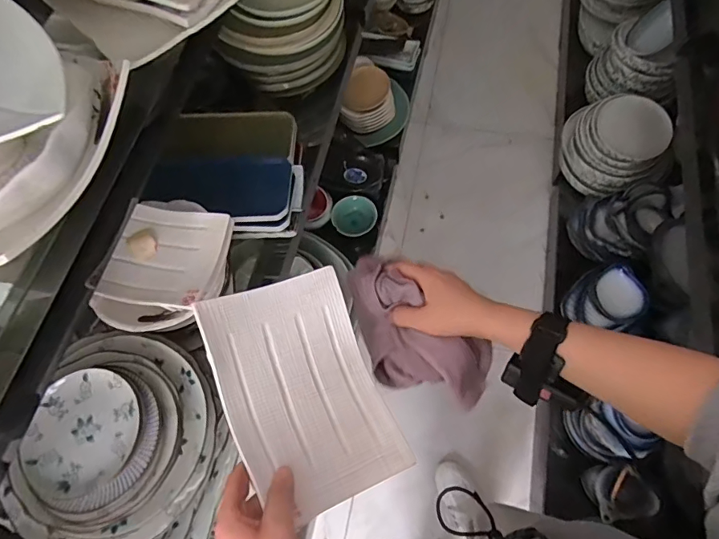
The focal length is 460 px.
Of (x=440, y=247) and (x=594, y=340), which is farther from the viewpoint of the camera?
(x=440, y=247)

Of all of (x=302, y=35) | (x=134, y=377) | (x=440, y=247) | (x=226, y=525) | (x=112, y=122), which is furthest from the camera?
(x=440, y=247)

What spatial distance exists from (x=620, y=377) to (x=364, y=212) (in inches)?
45.31

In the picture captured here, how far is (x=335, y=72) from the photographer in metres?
1.053

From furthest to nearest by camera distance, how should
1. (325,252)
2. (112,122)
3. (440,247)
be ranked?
(440,247) > (325,252) > (112,122)

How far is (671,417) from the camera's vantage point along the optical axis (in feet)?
1.102

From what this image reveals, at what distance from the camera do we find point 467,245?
1608 millimetres

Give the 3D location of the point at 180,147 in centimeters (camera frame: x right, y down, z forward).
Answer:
(-32.3, -22.2, 83.3)

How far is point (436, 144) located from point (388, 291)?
4.909 ft

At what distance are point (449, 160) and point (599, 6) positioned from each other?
32.91 inches

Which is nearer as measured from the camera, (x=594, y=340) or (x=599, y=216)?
(x=594, y=340)

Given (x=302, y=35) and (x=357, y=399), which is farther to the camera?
(x=302, y=35)

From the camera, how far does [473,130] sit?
6.335 ft

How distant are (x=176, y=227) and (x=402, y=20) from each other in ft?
5.065

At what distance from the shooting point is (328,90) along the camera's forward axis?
3.439ft

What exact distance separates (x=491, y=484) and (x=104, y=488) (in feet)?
3.369

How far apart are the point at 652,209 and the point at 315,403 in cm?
124.2

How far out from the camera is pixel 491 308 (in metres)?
0.434

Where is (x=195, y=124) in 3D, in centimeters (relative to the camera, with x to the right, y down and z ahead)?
(-29.7, -26.2, 83.3)

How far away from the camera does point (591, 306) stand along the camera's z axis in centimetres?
123.0

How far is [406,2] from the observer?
1.969 meters

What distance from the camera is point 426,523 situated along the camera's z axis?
121.6cm

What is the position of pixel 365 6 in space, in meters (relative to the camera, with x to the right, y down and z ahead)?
(0.016, -0.682, 1.190)
